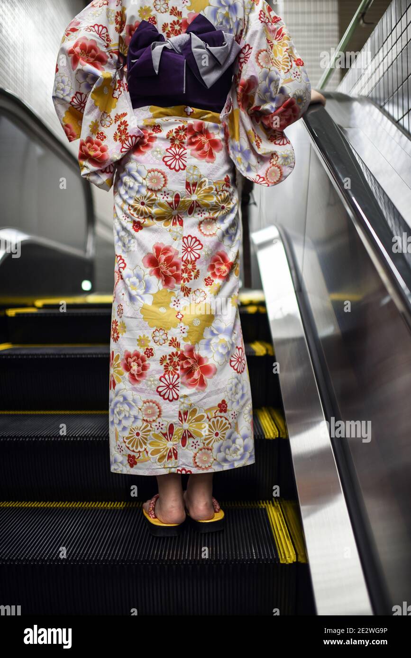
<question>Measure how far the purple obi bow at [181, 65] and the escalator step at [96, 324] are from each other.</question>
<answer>Looks like 115 centimeters.</answer>
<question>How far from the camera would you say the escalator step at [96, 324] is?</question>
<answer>Depth: 262 centimeters.</answer>
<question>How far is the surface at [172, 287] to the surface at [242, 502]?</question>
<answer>About 72 centimeters apart.</answer>
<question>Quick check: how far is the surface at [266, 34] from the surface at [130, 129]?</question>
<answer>That's roughly 48 centimeters.</answer>
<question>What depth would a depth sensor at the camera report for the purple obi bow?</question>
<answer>It's roughly 177 centimeters from the lens.</answer>
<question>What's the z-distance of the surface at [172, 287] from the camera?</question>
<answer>Somewhere near 184 centimeters.</answer>
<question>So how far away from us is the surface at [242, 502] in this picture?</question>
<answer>Roughly 206 centimeters from the viewpoint.</answer>
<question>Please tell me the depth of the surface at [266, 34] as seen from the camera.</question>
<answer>I'd say 188 centimeters.</answer>
